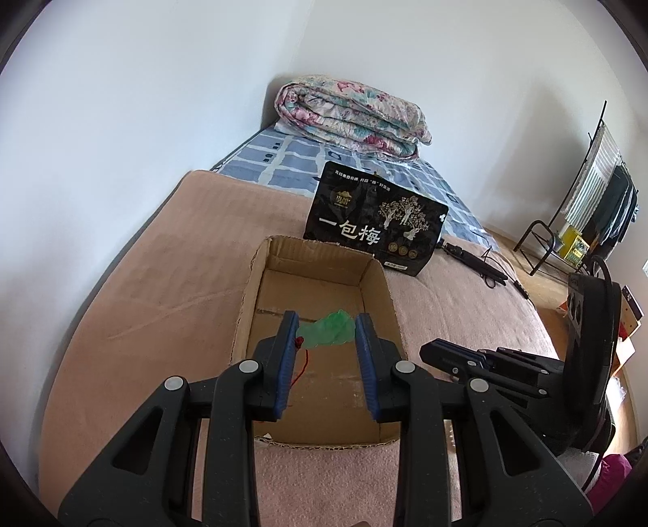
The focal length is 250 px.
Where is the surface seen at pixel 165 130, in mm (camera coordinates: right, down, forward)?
(-285, -223, 336)

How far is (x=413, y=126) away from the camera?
97.2 centimetres

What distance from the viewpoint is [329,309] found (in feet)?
1.135

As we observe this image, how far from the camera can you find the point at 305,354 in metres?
0.283

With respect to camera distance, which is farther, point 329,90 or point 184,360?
point 329,90

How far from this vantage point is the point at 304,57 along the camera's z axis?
3.819 ft

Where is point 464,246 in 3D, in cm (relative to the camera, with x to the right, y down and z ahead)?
(39.9, -2.7, 63.7)

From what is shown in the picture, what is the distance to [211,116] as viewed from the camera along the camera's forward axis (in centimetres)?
50.5

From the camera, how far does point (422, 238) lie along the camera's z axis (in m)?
0.430

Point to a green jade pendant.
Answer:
(329, 333)

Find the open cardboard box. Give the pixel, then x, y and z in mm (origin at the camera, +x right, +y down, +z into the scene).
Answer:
[259, 263], at (-85, 10, 318)

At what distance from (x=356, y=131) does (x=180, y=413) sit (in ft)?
3.857

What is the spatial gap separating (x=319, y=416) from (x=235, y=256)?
0.263 meters

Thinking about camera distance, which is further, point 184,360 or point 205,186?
point 205,186

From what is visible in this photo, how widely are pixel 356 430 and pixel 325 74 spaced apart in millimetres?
1648

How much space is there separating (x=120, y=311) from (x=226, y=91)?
581 mm

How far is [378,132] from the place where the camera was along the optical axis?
1063 mm

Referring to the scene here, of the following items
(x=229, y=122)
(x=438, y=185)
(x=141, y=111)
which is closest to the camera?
(x=141, y=111)

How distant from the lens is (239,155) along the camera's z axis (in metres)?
0.724

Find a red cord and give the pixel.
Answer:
(299, 343)
